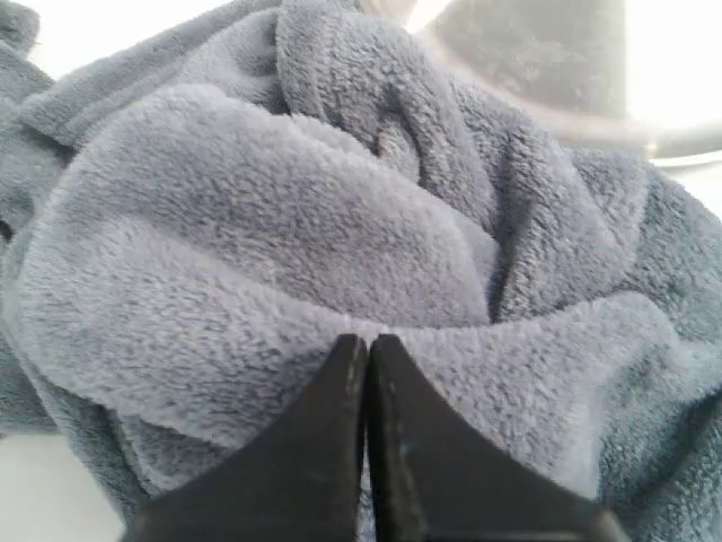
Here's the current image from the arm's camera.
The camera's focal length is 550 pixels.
depth to the point at (349, 466) (centimetres) = 6.8
farther one between the point at (413, 439) and the towel at pixel (260, 215) = towel at pixel (260, 215)
closest to lens, the point at (109, 278) or the point at (141, 523) = point at (141, 523)
estimated depth of the point at (519, 321) (centimetres) = 16.8
